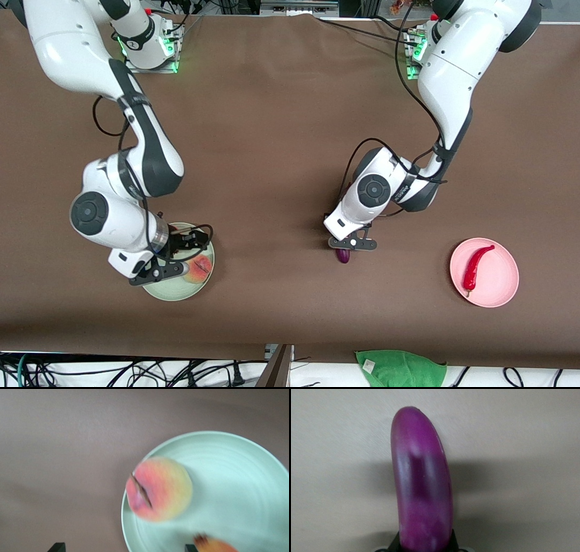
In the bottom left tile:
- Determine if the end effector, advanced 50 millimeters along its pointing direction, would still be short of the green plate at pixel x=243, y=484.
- yes
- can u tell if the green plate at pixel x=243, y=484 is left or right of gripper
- Should be right.
